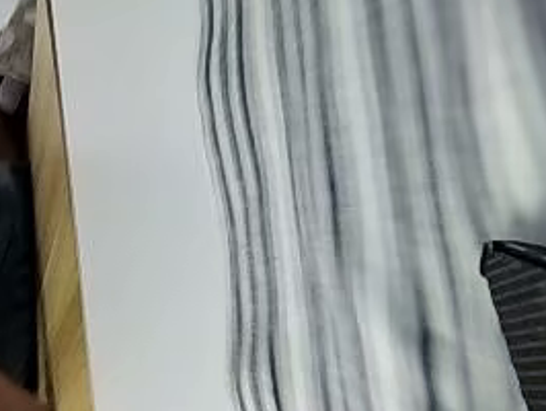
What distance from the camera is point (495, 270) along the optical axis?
0.317ft

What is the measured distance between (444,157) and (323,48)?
48mm

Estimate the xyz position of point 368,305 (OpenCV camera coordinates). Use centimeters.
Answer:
(2.0, 2.1, 13.3)

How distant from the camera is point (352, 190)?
5.40 inches

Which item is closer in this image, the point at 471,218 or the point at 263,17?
the point at 471,218

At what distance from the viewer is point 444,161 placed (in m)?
0.113

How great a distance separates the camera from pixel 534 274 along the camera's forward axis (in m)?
0.083

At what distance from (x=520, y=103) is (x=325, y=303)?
0.067m

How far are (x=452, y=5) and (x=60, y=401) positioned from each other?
51.4cm

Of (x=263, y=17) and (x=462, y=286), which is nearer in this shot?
(x=462, y=286)

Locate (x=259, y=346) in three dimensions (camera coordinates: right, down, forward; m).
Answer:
(-0.004, 0.041, 0.178)

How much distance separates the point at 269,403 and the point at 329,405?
0.104 ft

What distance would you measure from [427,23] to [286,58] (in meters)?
0.054

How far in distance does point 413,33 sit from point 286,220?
2.42 inches

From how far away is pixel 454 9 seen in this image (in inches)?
4.38

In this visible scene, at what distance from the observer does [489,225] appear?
0.345ft

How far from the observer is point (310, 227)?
0.152m

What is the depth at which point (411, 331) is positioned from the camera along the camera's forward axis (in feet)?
0.396

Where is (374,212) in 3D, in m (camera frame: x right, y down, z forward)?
(0.021, 0.002, 0.130)

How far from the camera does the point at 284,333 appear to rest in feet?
0.544
